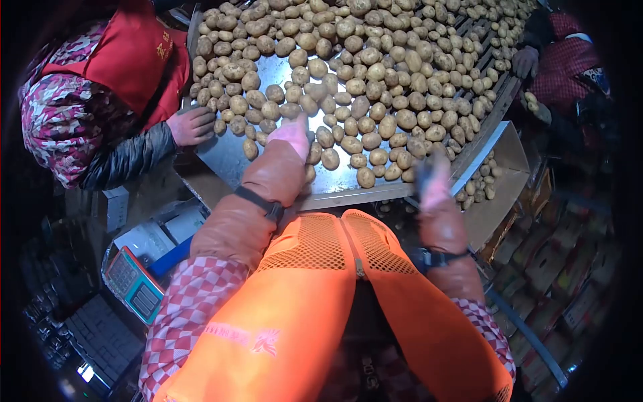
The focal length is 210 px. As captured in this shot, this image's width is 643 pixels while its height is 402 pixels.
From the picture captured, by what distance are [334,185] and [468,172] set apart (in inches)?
15.13

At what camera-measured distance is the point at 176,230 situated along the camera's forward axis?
0.80 meters

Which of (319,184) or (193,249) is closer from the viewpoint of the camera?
(193,249)

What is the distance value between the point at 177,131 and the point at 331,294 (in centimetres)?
49.2

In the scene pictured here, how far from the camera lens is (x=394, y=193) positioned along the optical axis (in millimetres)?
480

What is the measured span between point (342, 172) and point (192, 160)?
0.69 m

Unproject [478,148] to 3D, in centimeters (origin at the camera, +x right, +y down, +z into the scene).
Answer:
(44.8, -12.5, 42.3)

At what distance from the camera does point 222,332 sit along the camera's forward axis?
0.14m

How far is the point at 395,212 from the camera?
1.25 metres

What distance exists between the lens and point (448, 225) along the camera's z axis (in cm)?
33.5

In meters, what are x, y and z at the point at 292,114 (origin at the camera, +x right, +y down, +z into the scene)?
(-0.052, -0.191, 0.467)

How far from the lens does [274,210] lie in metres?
0.36

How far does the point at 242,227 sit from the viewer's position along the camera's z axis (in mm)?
305

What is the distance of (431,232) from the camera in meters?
0.35

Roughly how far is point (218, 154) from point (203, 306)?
0.46 m

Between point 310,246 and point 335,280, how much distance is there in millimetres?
92

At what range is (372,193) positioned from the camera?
477 millimetres

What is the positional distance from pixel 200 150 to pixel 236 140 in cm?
12.0

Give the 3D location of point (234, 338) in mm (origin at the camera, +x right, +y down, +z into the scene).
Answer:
(-67, 122, 132)
